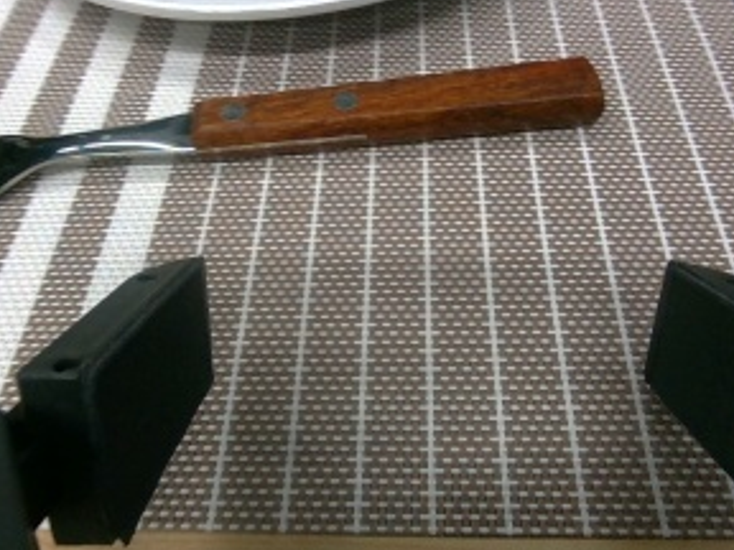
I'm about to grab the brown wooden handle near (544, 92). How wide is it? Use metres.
0.015 m
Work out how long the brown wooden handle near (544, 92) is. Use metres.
0.096 m
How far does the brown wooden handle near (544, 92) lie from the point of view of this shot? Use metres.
0.128 m
